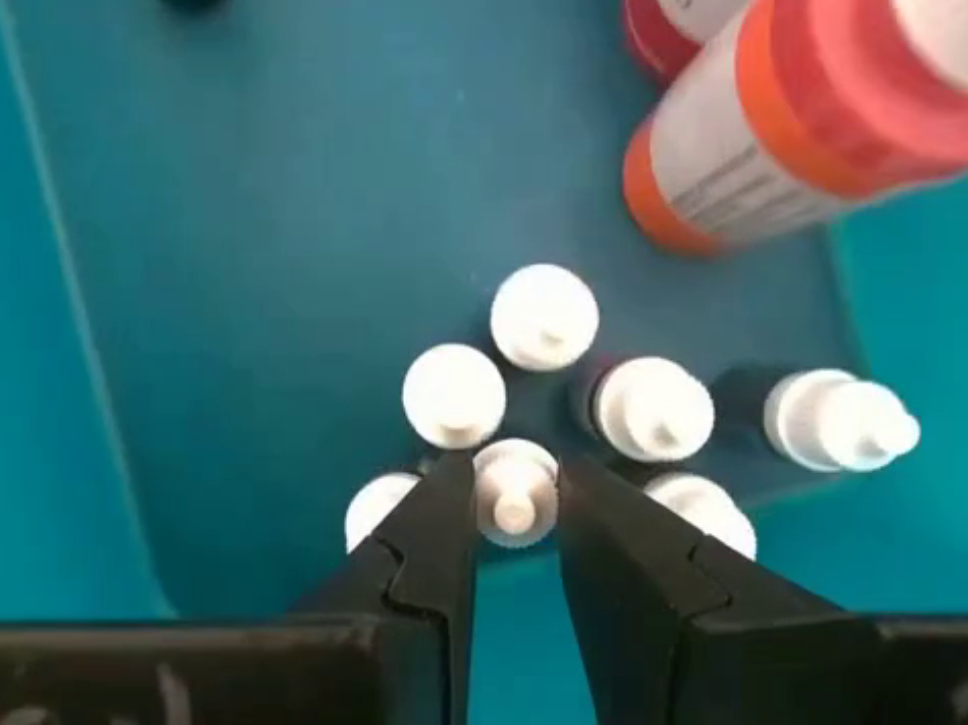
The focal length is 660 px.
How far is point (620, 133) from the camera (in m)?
0.148
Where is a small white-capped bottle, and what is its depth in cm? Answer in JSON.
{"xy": [514, 463], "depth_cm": 10.5}
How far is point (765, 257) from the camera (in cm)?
14.7
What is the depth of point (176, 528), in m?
0.150
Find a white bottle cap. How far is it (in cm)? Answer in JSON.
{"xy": [840, 422], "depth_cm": 10.5}
